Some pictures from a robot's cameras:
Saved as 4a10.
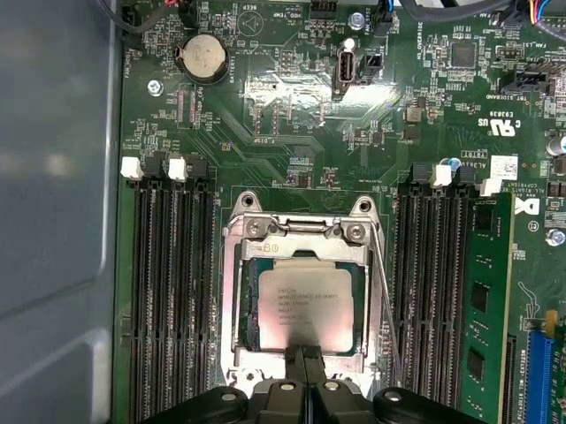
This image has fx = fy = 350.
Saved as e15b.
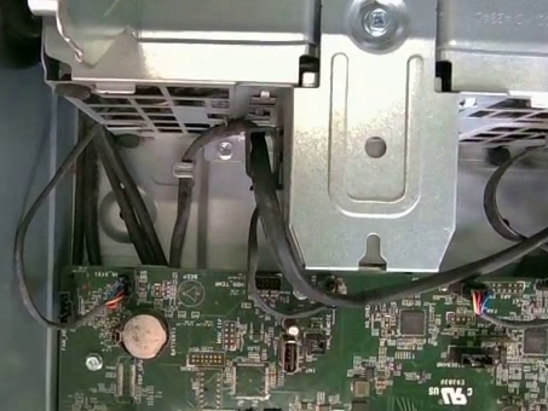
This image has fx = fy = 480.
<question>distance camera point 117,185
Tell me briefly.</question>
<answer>About 22.1 cm from the camera.</answer>
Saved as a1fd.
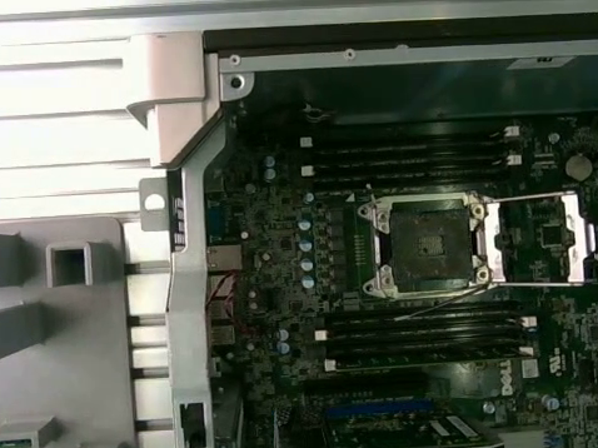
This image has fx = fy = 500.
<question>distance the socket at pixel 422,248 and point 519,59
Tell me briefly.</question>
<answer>Roughly 16.6 cm.</answer>
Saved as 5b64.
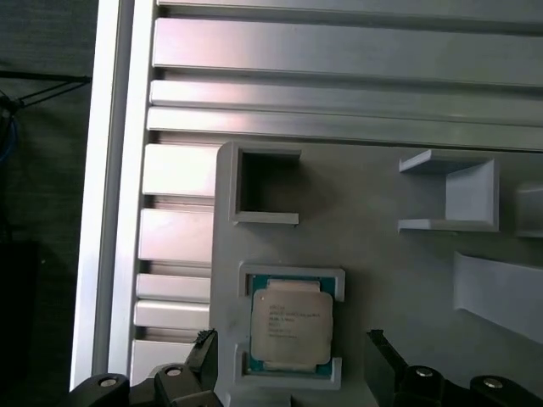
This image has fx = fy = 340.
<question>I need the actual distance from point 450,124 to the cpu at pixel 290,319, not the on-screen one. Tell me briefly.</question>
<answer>Around 15.0 cm, point to point.</answer>
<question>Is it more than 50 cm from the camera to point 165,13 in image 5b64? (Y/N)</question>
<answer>N.</answer>
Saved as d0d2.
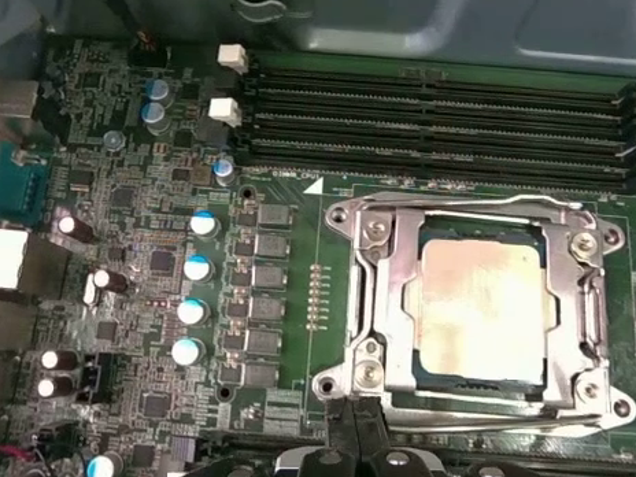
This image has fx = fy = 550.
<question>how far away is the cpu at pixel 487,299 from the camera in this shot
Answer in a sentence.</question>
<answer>That's 17.4 cm.</answer>
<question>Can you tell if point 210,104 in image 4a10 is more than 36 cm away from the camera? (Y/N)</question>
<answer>N.</answer>
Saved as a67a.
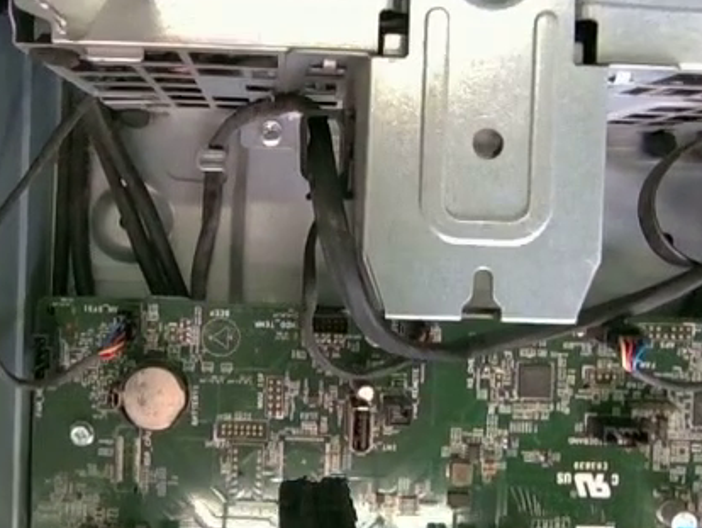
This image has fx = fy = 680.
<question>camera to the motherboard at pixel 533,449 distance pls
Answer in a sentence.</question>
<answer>The depth is 23.0 cm.</answer>
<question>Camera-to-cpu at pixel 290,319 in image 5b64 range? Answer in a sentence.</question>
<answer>I'd say 17.9 cm.</answer>
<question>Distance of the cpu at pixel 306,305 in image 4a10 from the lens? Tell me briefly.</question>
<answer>Roughly 15.0 cm.</answer>
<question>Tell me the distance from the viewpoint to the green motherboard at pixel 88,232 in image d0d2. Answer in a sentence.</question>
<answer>The green motherboard at pixel 88,232 in image d0d2 sits about 18.2 cm away.</answer>
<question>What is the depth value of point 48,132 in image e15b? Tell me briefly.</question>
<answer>Depth: 20.0 cm.</answer>
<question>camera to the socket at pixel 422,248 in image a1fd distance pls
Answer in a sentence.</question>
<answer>It's about 36.6 cm away.</answer>
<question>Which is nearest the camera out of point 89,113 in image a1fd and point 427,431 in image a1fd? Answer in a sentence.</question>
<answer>That would be point 427,431 in image a1fd.</answer>
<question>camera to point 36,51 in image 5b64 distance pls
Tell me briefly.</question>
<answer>Close to 109.3 cm.</answer>
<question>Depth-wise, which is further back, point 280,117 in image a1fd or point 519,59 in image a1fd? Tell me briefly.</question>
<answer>point 280,117 in image a1fd</answer>
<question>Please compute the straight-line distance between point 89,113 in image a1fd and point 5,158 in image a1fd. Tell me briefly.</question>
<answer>Roughly 7.3 cm.</answer>
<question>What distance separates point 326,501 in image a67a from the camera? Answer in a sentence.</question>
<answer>Its depth is about 13.8 cm.</answer>
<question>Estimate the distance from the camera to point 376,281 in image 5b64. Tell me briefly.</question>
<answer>19.5 cm or so.</answer>
